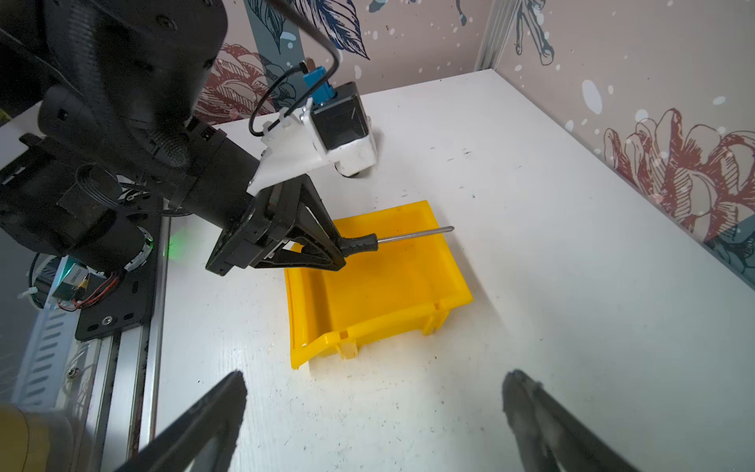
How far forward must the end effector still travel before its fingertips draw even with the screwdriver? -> 0.153 m
